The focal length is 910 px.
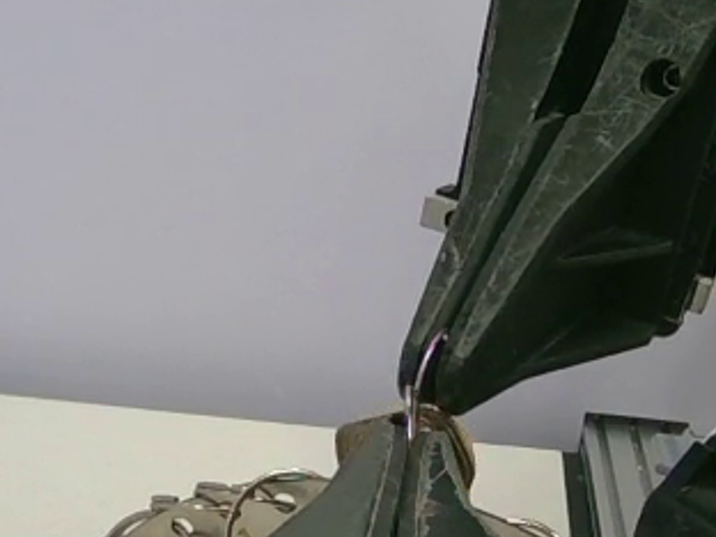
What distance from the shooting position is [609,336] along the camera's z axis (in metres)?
0.204

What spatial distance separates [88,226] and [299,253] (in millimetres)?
180

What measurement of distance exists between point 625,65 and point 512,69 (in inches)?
0.93

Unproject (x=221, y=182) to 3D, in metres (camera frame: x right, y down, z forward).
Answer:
(-0.109, -0.069, 0.754)

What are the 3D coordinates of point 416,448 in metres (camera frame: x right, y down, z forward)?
(0.008, 0.026, 0.128)

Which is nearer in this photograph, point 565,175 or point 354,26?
point 565,175

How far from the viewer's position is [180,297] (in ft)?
2.608

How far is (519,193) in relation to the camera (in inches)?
7.14

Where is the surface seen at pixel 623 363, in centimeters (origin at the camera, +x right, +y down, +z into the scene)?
(23.1, 8.3, 76.6)

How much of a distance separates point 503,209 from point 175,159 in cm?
60.5

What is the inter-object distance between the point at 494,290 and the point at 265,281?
61.7 centimetres

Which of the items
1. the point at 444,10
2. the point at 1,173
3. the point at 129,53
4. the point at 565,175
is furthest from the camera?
the point at 1,173

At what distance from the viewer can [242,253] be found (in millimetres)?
773

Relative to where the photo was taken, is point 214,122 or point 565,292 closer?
point 565,292

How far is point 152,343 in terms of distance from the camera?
0.814 m

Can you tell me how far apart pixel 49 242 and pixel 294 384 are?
24.0 centimetres

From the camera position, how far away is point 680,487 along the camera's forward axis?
1.485ft

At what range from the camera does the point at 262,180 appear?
74.9 centimetres

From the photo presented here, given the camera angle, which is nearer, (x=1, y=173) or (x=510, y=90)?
(x=510, y=90)

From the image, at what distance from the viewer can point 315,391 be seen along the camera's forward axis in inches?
31.85

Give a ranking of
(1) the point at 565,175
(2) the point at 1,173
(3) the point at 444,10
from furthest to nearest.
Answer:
(2) the point at 1,173 > (3) the point at 444,10 > (1) the point at 565,175

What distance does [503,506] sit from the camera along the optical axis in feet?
2.183

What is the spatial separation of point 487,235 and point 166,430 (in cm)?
61.6
